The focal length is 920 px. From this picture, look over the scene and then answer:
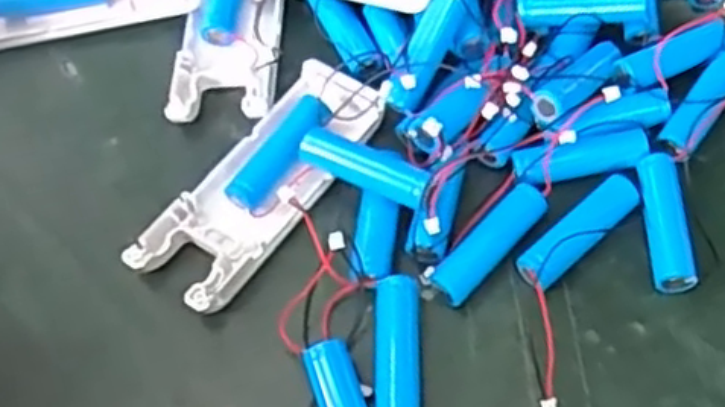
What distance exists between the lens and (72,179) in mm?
367

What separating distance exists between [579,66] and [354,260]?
112mm

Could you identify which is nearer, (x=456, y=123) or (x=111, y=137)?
(x=456, y=123)

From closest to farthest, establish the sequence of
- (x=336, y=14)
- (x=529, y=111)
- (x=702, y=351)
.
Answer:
(x=702, y=351)
(x=529, y=111)
(x=336, y=14)

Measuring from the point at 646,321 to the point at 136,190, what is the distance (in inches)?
7.60

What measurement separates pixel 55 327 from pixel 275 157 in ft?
0.315

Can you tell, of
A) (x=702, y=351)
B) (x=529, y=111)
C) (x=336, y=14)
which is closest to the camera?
(x=702, y=351)

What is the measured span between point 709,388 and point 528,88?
120 mm

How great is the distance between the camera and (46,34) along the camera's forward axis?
0.406 meters

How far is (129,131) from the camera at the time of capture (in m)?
0.376

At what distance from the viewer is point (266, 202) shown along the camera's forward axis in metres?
0.342

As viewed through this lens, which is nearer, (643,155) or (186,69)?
(643,155)

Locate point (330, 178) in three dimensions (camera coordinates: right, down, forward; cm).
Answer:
(-1.1, -1.0, 34.8)

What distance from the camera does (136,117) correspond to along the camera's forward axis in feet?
1.242

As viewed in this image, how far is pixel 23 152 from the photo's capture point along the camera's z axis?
379 millimetres

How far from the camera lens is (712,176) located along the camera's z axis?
0.328 metres

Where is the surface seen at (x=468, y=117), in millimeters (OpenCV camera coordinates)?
(39, -31, 335)

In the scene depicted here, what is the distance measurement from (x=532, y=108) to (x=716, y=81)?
76 millimetres

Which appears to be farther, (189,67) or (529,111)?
(189,67)

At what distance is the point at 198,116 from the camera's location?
1.242 feet

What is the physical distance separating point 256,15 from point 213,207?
3.68 inches

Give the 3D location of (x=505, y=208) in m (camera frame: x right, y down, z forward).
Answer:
(0.051, 0.002, 0.325)

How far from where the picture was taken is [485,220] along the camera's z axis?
0.322 m
